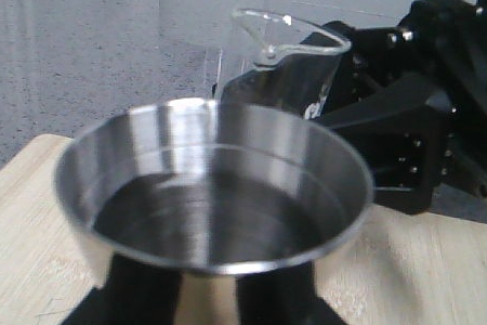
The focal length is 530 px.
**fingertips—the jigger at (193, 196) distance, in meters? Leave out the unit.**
0.024

